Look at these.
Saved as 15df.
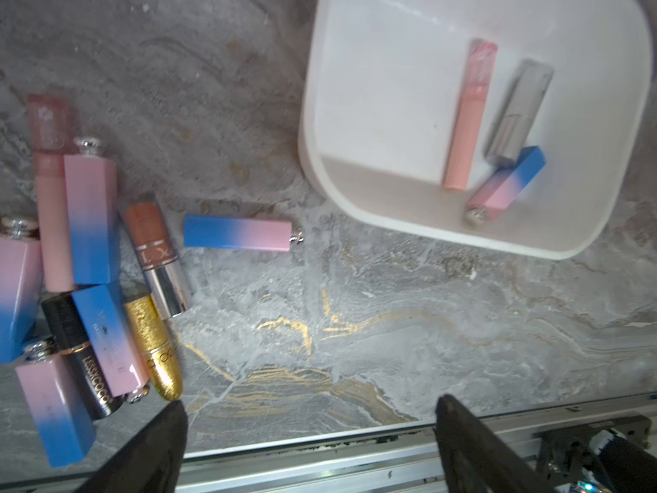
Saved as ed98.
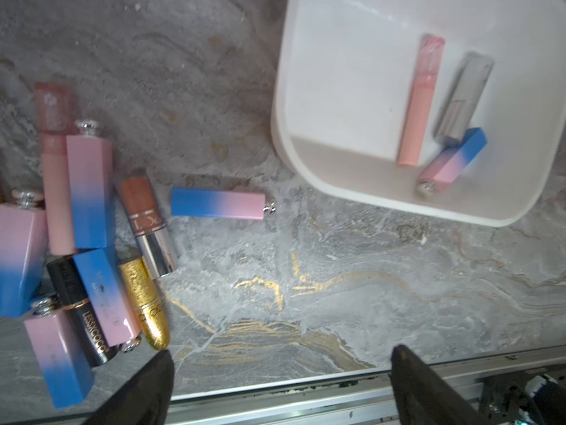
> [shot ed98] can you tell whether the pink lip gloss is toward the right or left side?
right
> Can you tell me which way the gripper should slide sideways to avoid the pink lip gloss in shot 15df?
left
